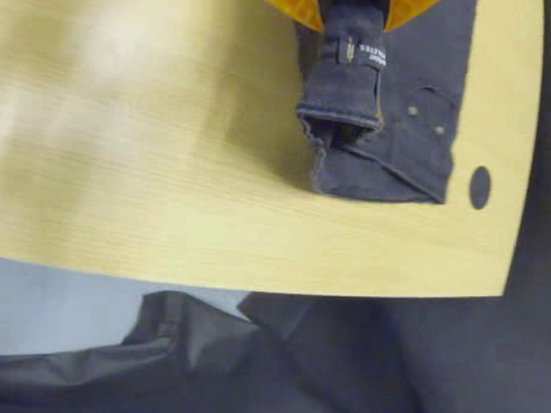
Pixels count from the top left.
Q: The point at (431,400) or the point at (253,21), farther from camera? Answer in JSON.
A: {"result": "point at (431,400)"}
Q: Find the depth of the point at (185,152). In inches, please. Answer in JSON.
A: {"result_in": 9.5}
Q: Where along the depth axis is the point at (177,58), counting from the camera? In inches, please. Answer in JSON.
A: {"result_in": 9.1}
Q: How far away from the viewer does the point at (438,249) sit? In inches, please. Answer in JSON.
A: {"result_in": 15.5}
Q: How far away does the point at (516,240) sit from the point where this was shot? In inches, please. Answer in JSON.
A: {"result_in": 19.7}
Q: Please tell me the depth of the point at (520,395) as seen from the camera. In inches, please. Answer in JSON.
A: {"result_in": 16.3}
